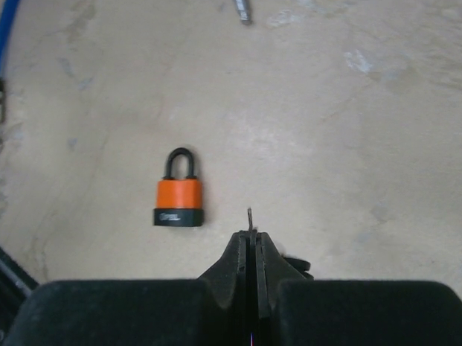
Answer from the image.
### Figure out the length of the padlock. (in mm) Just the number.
73

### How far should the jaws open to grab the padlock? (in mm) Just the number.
41

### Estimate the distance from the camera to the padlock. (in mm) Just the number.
281

